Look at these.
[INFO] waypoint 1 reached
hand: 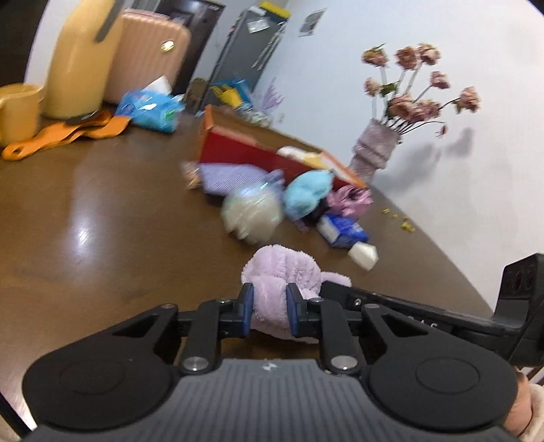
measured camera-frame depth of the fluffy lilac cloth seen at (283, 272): 16.2 cm.
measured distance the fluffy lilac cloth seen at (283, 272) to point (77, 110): 48.4 cm.
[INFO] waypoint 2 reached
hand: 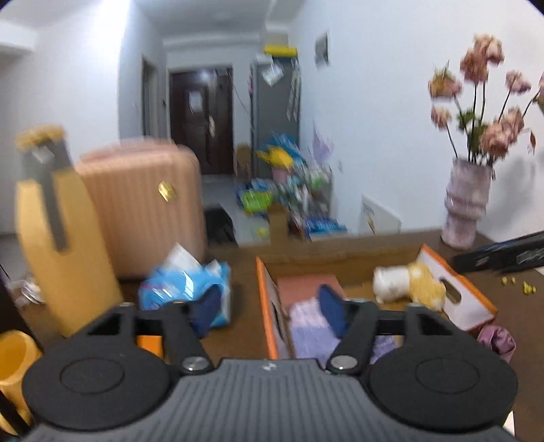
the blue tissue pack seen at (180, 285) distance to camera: 34.9 cm.
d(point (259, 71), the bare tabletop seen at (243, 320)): 289.7 cm.
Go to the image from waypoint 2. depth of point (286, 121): 280.5 cm.
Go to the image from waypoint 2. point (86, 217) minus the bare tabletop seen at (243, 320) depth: -8.7 cm.
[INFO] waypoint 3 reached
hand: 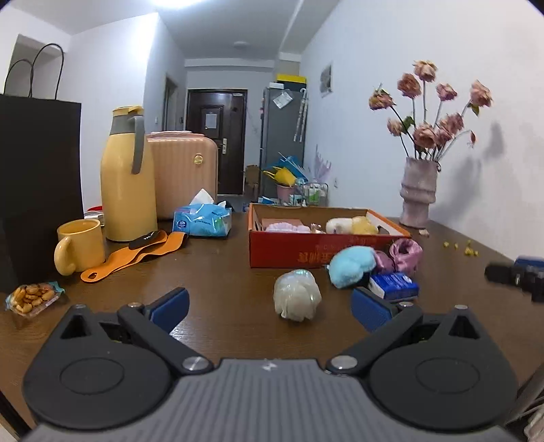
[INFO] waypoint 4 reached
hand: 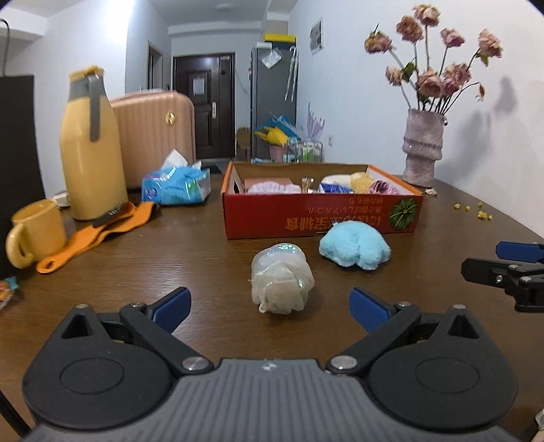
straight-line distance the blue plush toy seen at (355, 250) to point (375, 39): 49.5 cm.
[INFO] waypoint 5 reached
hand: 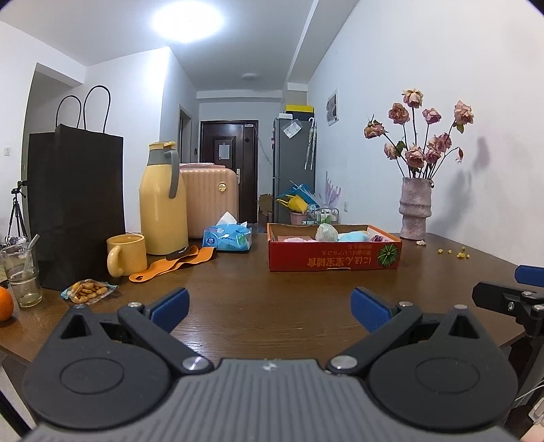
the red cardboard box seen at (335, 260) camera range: 56.4 cm.
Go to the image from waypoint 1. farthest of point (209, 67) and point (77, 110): Point (209, 67).
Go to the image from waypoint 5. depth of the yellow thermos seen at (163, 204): 62.9 cm.
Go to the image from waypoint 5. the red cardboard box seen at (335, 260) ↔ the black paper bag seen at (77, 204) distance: 56.8 cm.
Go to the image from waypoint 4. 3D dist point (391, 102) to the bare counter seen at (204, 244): 124.5 cm.
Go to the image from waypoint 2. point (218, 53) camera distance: 371.8 cm.
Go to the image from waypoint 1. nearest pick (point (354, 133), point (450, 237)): Point (450, 237).
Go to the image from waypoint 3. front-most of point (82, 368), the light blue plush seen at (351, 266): Point (82, 368).
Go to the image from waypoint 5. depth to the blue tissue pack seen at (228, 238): 70.0 cm.
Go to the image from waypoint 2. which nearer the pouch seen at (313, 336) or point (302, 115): The pouch seen at (313, 336).
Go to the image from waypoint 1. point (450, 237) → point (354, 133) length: 78.1 cm.
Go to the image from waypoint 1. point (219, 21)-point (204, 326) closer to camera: Point (204, 326).
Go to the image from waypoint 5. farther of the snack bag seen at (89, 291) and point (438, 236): Point (438, 236).
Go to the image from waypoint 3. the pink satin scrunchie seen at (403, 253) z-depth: 43.3 cm.
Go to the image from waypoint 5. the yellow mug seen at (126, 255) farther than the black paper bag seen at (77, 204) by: 9.4 cm.
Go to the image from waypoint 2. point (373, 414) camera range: 3.9 cm.
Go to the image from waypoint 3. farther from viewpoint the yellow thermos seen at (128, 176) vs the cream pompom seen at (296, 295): The yellow thermos.
